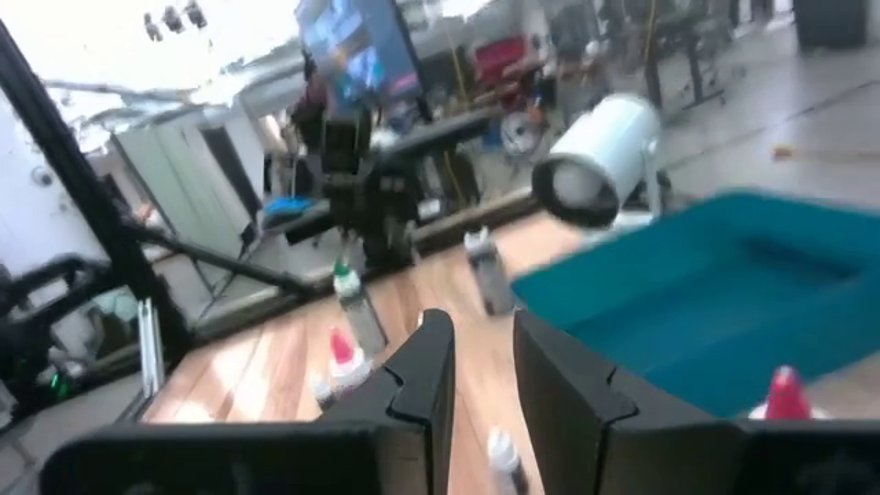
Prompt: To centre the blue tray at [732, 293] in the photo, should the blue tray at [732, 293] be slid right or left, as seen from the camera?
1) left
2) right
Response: 1)

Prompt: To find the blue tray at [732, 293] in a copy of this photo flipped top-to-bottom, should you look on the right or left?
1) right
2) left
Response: 1)

